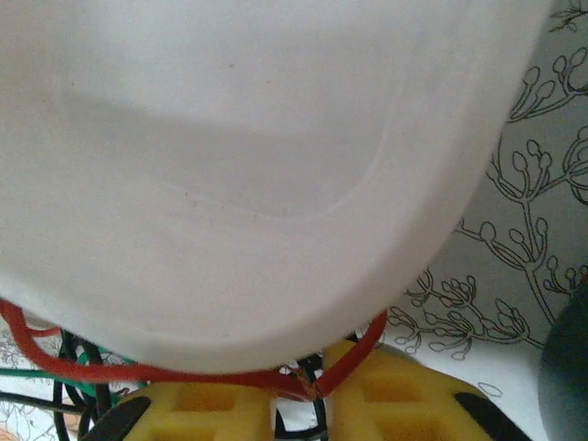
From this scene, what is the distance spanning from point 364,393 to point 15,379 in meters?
0.181

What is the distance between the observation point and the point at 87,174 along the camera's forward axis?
13.7 centimetres

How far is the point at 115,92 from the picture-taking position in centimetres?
13.2

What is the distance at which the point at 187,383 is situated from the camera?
2.73 inches

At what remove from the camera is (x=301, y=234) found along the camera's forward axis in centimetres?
11.7

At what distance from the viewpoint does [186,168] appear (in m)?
0.128

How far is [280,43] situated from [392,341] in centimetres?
10.1

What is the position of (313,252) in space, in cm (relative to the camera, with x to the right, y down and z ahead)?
(0.5, 1.0, 11.5)

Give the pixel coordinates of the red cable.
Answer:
(185, 377)

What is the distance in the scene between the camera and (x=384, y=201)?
109 millimetres

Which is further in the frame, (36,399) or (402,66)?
(36,399)

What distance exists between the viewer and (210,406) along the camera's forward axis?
0.230 ft

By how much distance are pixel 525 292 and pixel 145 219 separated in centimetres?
12.5

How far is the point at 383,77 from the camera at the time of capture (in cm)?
10.4

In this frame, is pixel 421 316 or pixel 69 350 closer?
pixel 421 316

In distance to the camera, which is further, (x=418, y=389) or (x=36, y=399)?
(x=36, y=399)

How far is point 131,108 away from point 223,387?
0.106 metres

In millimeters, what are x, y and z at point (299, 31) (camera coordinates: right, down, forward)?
(1, -58, 110)
